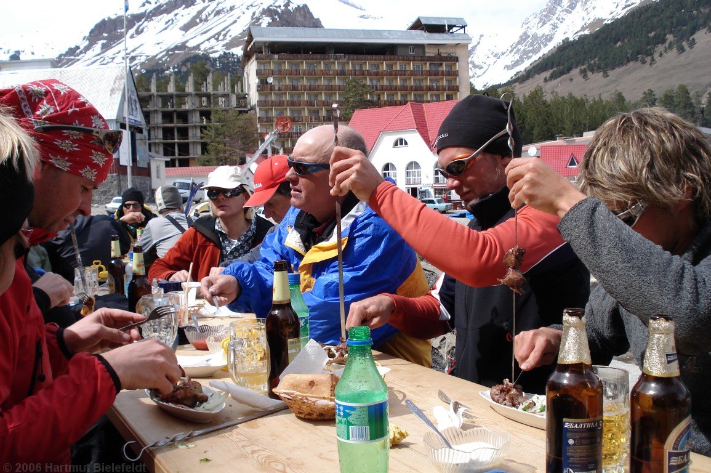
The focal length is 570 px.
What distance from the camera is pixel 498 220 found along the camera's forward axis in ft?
9.68

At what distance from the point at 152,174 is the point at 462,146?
211 feet

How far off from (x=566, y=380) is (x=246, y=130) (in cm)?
7284

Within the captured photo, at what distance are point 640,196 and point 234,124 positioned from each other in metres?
72.1

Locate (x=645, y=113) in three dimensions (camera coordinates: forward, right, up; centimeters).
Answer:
(206, 105, 45)

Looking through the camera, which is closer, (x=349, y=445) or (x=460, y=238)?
(x=349, y=445)

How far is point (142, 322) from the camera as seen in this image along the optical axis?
257 centimetres

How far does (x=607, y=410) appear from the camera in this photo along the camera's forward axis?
159 cm

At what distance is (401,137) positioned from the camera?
168 feet

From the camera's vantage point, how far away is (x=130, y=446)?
1993mm

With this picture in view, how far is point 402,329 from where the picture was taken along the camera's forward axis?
3.14 metres

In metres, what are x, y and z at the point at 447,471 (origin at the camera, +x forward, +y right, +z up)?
(1.60, 0.26, -0.66)

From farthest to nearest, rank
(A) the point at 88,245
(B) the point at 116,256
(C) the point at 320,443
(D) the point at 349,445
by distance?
(A) the point at 88,245 → (B) the point at 116,256 → (C) the point at 320,443 → (D) the point at 349,445

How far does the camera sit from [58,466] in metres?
1.82

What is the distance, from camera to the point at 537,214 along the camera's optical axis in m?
2.56

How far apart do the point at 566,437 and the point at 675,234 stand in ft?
3.33

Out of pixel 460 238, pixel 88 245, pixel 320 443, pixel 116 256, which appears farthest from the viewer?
pixel 88 245

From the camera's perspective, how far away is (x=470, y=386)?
2.40 meters

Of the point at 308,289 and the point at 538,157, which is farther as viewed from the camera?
the point at 308,289

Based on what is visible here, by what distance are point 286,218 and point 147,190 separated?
5821 cm

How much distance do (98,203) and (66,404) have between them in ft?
157

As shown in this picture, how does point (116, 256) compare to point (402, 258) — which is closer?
point (402, 258)

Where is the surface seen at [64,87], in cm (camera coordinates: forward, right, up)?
(285, -145, 74)
